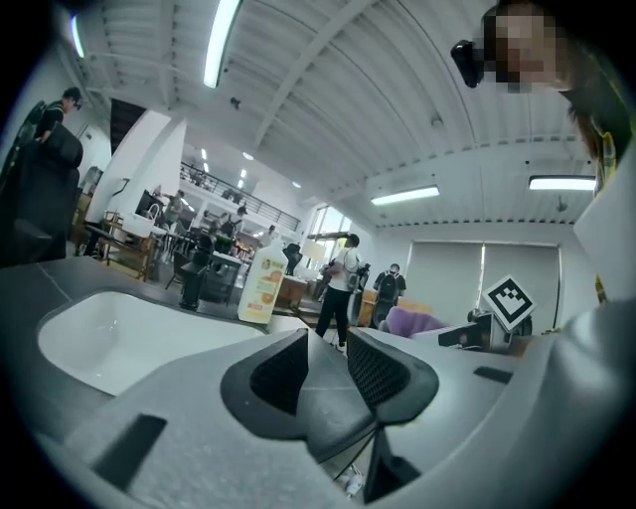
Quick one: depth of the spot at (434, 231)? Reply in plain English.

The spot at (434, 231) appears at a camera distance of 3.2m.

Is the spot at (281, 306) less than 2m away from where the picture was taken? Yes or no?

no

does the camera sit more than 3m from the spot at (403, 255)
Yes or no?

yes

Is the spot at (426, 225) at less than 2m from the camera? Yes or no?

no

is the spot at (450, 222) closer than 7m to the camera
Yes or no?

yes

